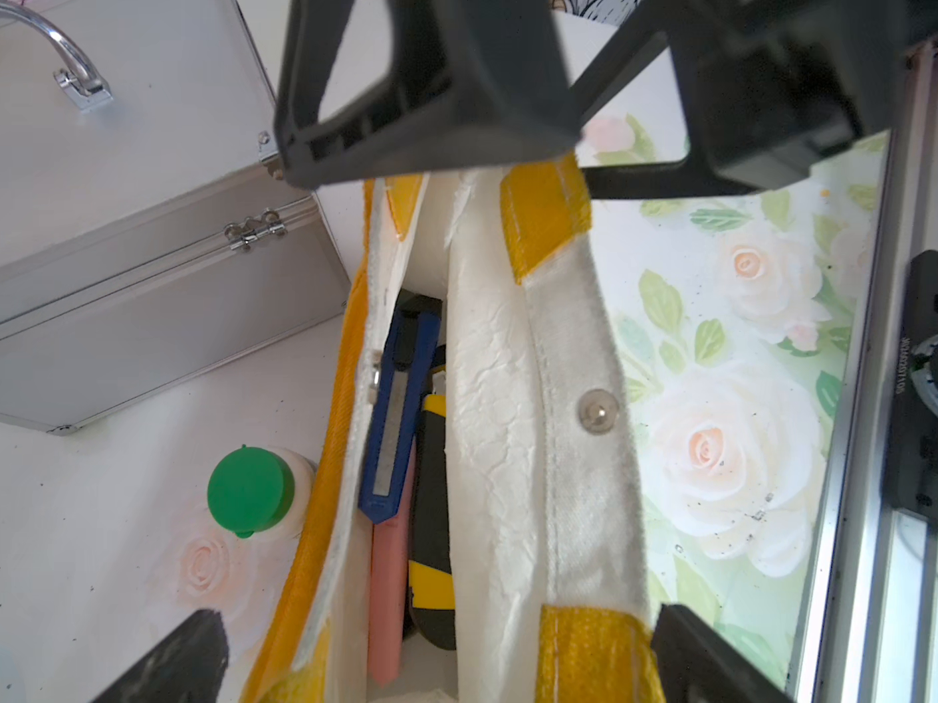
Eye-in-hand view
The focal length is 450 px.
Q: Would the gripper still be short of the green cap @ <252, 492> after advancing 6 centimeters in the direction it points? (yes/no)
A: Yes.
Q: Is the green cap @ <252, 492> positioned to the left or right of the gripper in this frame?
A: Left for the green cap @ <252, 492>.
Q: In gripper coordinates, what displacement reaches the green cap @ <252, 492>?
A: You'd move 9.7 centimeters left, 6.1 centimeters down and 11.8 centimeters forward.
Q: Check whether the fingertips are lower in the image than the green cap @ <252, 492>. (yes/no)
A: Yes.
